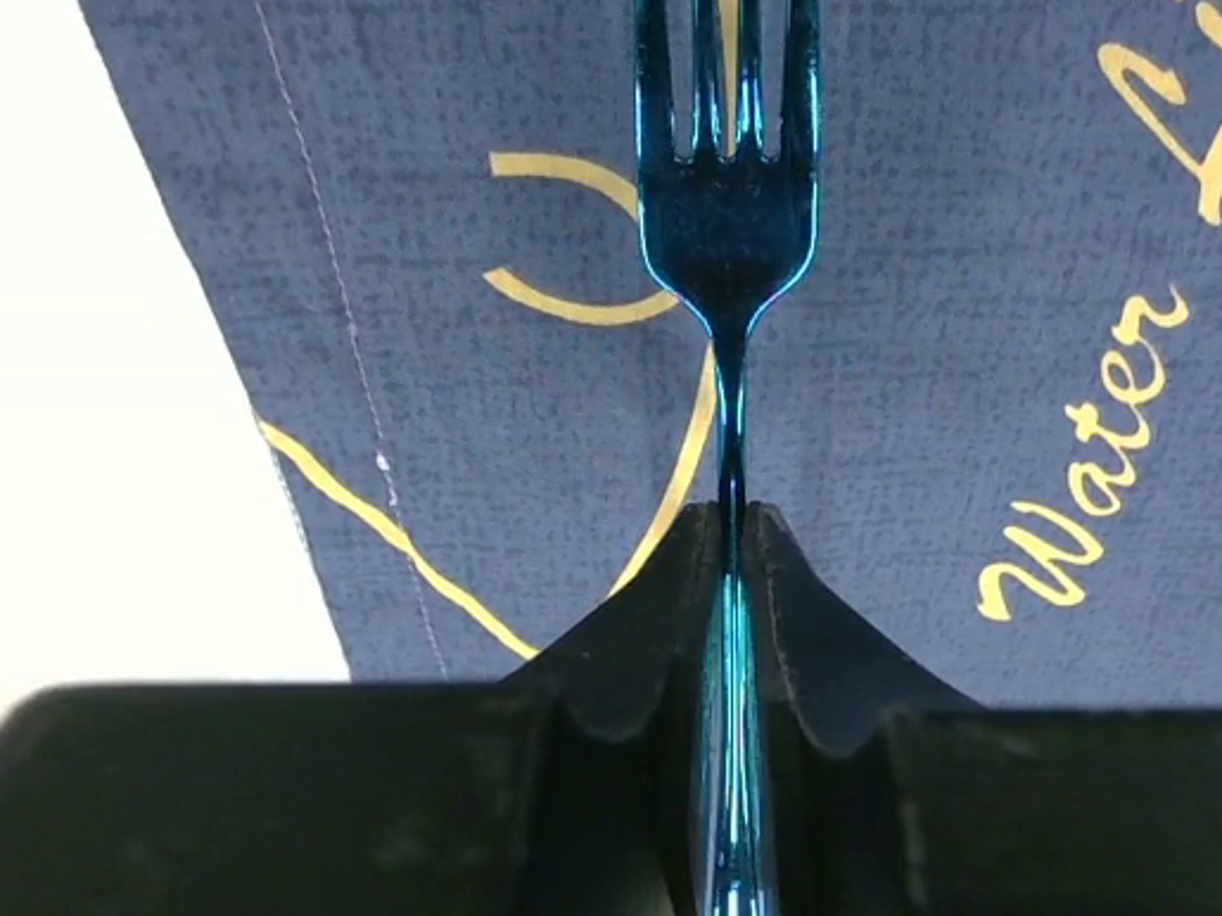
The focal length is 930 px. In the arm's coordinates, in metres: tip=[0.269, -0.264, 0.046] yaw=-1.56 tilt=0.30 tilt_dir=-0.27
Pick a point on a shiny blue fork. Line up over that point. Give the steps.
Shiny blue fork: pixel (724, 217)
Going straight down, the gripper lands at: (718, 427)
Offset right in the image ≈ 0.000 m
Offset up in the image ≈ 0.052 m
Image right, in the arm's axes = (cos(yaw), sin(yaw)) = (cos(-1.56), sin(-1.56)) = (0.011, -1.000)
Image up, in the arm's axes = (-sin(yaw), cos(yaw)) = (1.000, 0.011)
Move = offset right × image right + offset up × image up = 0.000 × (0.011, -1.000) + 0.052 × (1.000, 0.011) = (0.052, 0.001) m
Target = tip + move = (0.269, -0.264) + (0.052, 0.001) = (0.321, -0.263) m
Length of the move = √(0.052² + 0.001²) = 0.052 m
Already lined up (within 0.02 m)? 0.052 ≥ 0.02, so no
